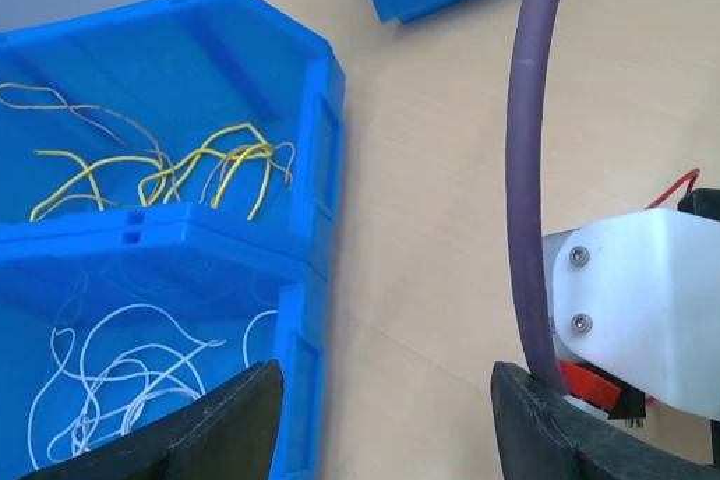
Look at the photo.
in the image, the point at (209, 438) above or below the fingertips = below
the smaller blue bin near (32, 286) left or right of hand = left
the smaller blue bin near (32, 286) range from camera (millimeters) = 320
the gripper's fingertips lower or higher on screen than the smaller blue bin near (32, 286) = lower
